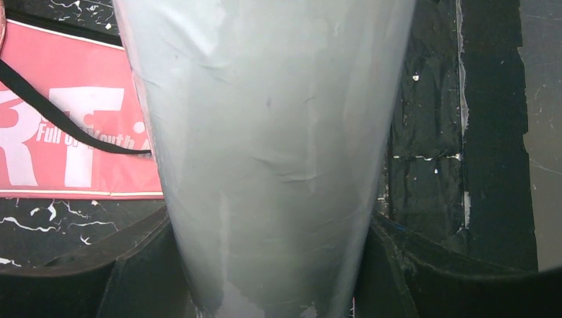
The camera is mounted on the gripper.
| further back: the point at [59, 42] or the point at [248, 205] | the point at [59, 42] |
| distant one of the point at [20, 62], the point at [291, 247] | the point at [20, 62] |
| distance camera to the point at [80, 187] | 32.4 cm |
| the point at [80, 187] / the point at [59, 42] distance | 15.9 cm |
